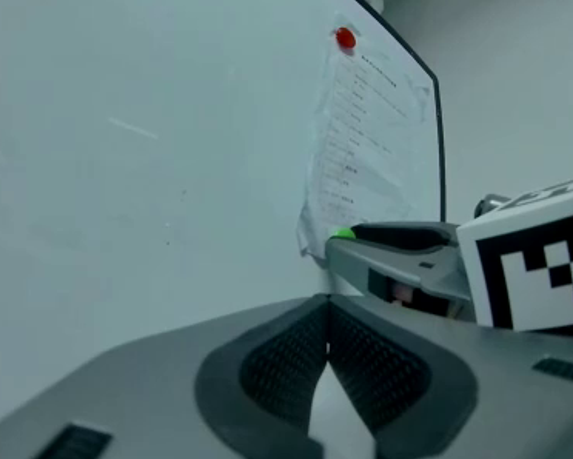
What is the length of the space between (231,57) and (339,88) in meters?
0.121

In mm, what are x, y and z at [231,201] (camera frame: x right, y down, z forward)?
(-39, -19, 163)

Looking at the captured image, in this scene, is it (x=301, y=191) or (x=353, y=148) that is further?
(x=353, y=148)

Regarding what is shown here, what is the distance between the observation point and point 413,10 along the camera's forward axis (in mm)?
1074

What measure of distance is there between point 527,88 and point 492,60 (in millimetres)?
263

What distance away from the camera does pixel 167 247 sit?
0.143 meters

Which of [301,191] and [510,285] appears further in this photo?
[301,191]

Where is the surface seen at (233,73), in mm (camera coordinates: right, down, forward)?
(-46, -119, 156)

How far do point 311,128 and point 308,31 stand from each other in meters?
0.117

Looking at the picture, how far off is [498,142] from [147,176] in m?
1.183

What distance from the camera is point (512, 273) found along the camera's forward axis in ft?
0.213

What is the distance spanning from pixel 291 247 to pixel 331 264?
0.117 ft

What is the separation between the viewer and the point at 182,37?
0.434 ft

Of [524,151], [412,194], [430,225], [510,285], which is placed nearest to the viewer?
[510,285]

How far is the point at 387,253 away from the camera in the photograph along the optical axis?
147mm

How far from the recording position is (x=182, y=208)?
14.7cm

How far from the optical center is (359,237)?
21.1 cm

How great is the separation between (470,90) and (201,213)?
133.2 centimetres

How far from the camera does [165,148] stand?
0.454 ft

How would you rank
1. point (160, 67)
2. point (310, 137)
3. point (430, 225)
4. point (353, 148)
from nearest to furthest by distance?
point (160, 67) < point (430, 225) < point (310, 137) < point (353, 148)

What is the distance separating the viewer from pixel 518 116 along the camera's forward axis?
2.024 feet

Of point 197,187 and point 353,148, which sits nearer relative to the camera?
point 197,187

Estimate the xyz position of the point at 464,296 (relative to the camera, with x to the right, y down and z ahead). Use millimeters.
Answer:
(80, 35, 90)
